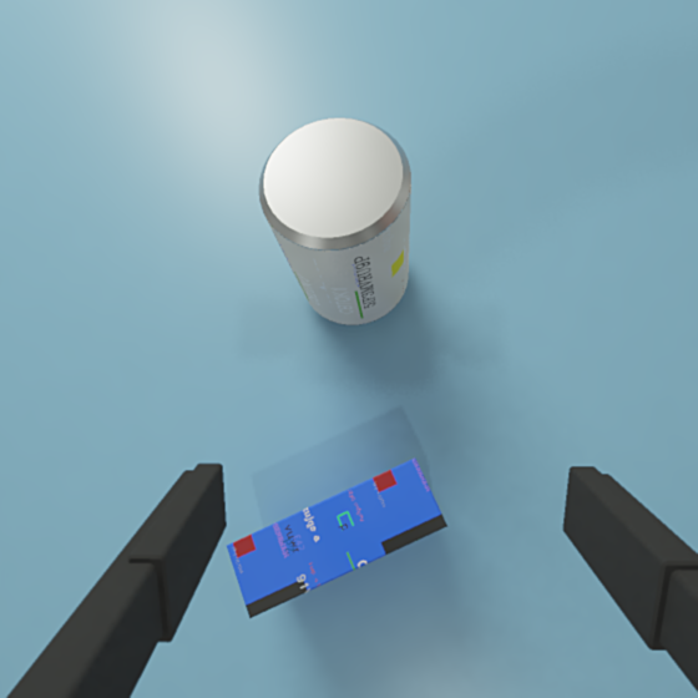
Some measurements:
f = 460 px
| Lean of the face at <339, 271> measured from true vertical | 0° |
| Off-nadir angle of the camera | 18° |
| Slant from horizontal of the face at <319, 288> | 90° |
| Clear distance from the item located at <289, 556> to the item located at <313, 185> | 95 mm |
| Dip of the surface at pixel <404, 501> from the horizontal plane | 0° |
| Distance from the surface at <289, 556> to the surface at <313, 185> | 174 mm |
